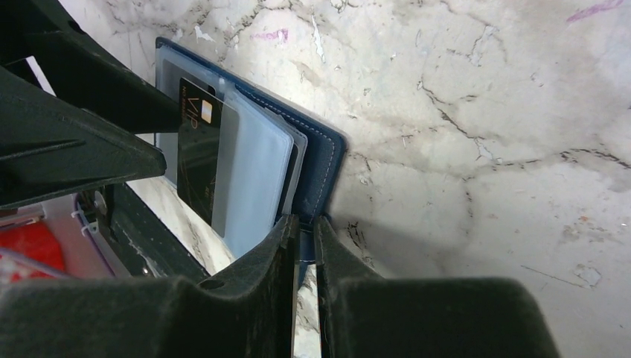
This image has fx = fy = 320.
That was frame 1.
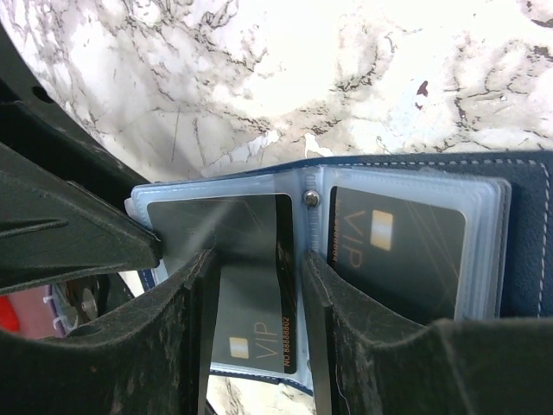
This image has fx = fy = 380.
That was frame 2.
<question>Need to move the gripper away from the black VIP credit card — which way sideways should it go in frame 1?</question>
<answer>right</answer>
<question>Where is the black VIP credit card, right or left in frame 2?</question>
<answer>right</answer>
